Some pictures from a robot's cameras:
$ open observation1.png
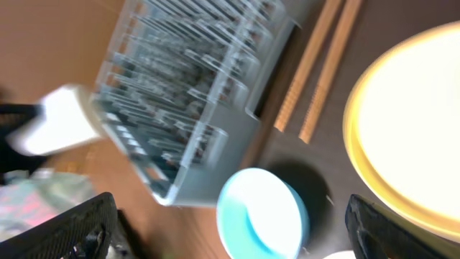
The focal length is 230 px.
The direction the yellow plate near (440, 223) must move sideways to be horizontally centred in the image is left.
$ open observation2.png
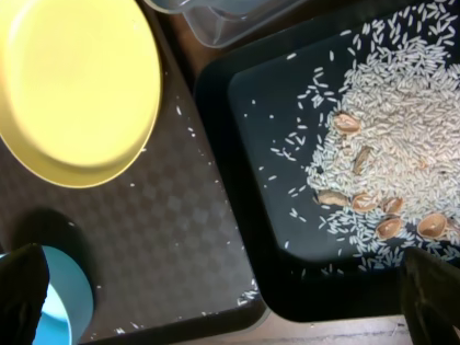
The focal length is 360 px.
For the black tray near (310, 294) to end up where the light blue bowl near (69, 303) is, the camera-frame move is 7.9 in to the left, 1.1 in down and 1.8 in forward.
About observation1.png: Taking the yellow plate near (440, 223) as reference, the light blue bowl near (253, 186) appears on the left side in the photo.
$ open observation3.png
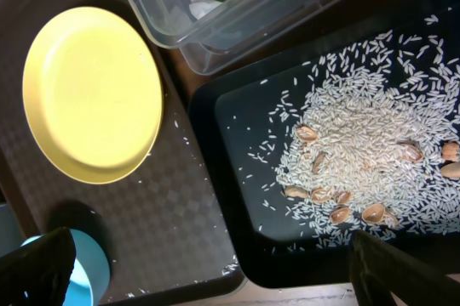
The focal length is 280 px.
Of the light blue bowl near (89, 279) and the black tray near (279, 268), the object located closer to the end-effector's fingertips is the black tray.
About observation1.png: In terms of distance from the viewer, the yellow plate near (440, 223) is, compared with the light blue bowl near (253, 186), closer.
